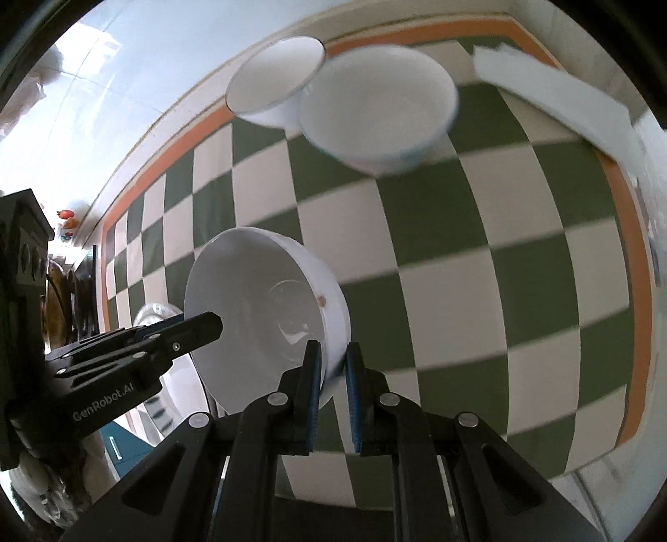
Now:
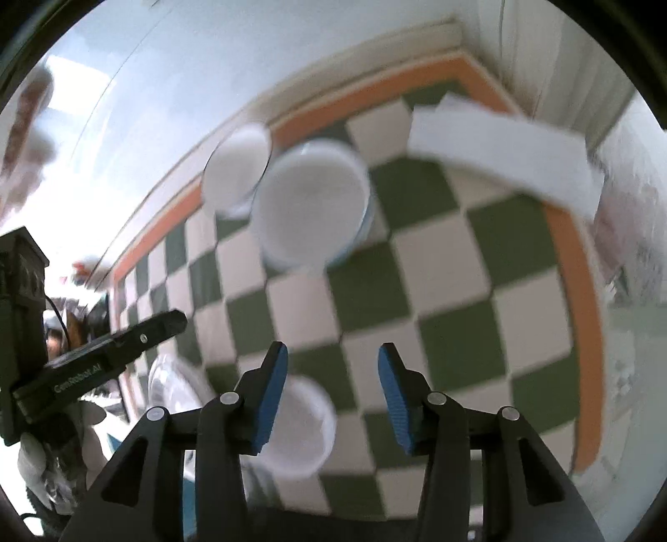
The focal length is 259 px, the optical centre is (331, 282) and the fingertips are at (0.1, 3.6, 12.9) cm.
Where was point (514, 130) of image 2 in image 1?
[571, 84]
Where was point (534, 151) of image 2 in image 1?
[590, 104]
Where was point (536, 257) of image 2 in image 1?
[598, 202]
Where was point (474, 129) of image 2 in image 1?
[536, 74]
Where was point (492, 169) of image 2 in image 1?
[556, 112]
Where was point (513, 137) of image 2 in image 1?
[572, 89]
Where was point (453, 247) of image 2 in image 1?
[525, 177]
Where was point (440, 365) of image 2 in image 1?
[515, 305]
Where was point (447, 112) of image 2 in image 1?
[507, 55]
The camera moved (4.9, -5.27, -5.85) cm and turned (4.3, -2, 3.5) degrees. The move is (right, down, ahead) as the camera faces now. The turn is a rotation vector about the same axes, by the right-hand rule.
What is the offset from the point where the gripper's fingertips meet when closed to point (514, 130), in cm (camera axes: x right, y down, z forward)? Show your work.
In image 1: (571, 84)
Lens distortion: too large to triangulate
Estimated depth ~ 16.7 cm
Right of the camera ~ 17.3 cm
Down from the camera ~ -14.5 cm
From the fingertips = (right, down, depth) - fingertips = (17.3, -14.5, 16.7) - (0.1, 3.6, 12.9) = (17.2, -18.1, 3.8) cm
Is that point where the fingertips would close? no
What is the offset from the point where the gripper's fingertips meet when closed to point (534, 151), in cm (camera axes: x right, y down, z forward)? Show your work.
In image 1: (590, 104)
Lens distortion: too large to triangulate
Estimated depth ~ 15.9 cm
Right of the camera ~ 18.6 cm
Down from the camera ~ -12.1 cm
From the fingertips = (right, down, depth) - fingertips = (18.6, -12.1, 15.9) - (0.1, 3.6, 12.9) = (18.5, -15.7, 3.0) cm
Is that point where the fingertips would close? no
